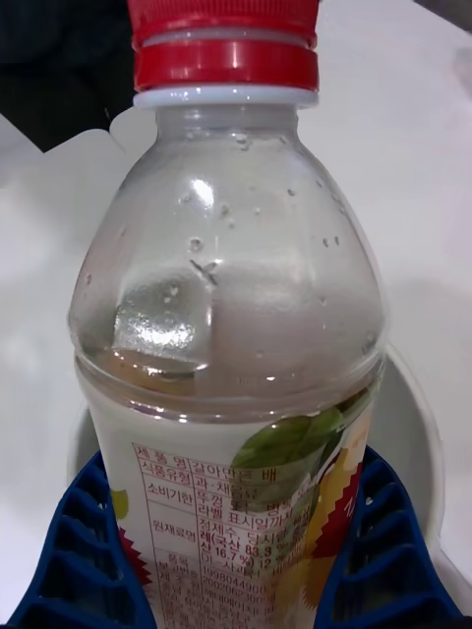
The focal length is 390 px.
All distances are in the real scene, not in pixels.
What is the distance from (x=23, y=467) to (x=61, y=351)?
0.476ft

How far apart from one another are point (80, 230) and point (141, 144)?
0.185 metres

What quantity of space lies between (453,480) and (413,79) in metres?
0.620

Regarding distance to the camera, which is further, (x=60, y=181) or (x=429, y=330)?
(x=60, y=181)

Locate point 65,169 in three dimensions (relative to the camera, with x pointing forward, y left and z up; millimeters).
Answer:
(636, 276, 246)

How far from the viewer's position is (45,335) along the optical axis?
51.7 centimetres

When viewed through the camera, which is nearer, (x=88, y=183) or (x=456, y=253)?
(x=456, y=253)

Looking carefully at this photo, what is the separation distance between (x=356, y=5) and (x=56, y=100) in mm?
591

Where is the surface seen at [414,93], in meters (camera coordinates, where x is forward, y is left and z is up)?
(0.623, -0.298, 0.366)

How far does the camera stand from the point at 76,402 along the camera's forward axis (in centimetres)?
47.7

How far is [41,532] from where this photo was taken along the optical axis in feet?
1.375

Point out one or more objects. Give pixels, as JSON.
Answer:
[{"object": "red cap", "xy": [226, 44]}]

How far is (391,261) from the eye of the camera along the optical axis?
50.7 centimetres

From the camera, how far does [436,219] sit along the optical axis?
1.718ft

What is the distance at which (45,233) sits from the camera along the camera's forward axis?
58.6cm

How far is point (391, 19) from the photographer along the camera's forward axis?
2.308ft

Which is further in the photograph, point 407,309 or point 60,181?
point 60,181

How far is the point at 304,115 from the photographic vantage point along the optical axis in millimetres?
628
